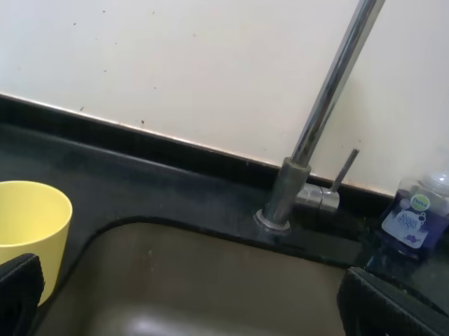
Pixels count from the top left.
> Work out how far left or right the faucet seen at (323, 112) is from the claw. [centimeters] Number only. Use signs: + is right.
15.0
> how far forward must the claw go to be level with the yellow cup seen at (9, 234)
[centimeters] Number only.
13.2
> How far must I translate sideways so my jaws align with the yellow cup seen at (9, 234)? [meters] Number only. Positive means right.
-0.161
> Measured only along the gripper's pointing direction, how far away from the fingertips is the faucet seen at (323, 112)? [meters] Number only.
0.276
